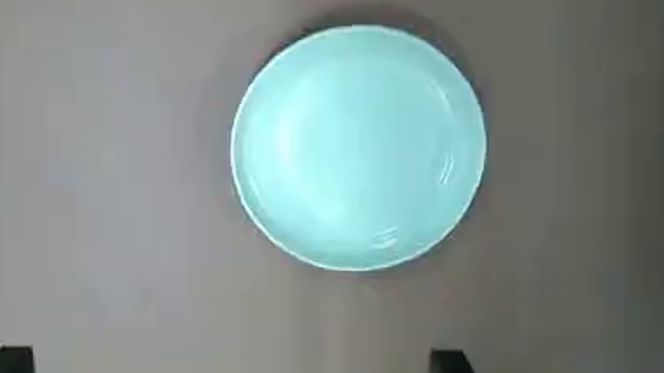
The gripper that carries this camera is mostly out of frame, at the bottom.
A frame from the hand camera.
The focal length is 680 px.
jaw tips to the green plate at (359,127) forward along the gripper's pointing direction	39.2 cm
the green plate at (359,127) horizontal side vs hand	right
